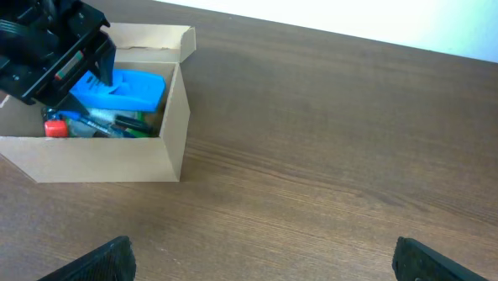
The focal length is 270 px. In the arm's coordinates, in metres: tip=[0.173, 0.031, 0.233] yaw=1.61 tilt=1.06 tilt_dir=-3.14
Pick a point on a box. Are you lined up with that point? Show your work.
Box: pixel (53, 159)
Spot straight below the gripper: below the image
Offset right in the image ≈ -0.244 m
Offset up in the image ≈ 0.152 m
Image right, in the arm's axes = (cos(yaw), sin(yaw)) = (cos(1.61), sin(1.61)) = (-0.039, 0.999)
Image up, in the arm's axes = (-sin(yaw), cos(yaw)) = (-0.999, -0.039)
Move = offset right * image right + offset up * image up = -0.244 * (-0.039, 0.999) + 0.152 * (-0.999, -0.039) = (-0.142, -0.250) m
New position = tip + move = (0.173, 0.031) + (-0.142, -0.250) = (0.031, -0.219) m
Length of the move = sqrt((-0.142)^2 + (-0.250)^2) = 0.288 m
Lined up (within 0.02 m)? 0.288 >= 0.02, so no
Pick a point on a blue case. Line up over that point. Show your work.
Blue case: pixel (133, 95)
Spot straight below the gripper: below the image
Offset right in the image ≈ -0.160 m
Offset up in the image ≈ 0.227 m
Image right, in the arm's axes = (cos(yaw), sin(yaw)) = (cos(1.61), sin(1.61)) = (-0.039, 0.999)
Image up, in the arm's axes = (-sin(yaw), cos(yaw)) = (-0.999, -0.039)
Move = offset right * image right + offset up * image up = -0.160 * (-0.039, 0.999) + 0.227 * (-0.999, -0.039) = (-0.221, -0.169) m
New position = tip + move = (0.173, 0.031) + (-0.221, -0.169) = (-0.048, -0.138) m
Length of the move = sqrt((-0.221)^2 + (-0.169)^2) = 0.278 m
Lined up before moving (within 0.02 m)? 0.278 >= 0.02, so no
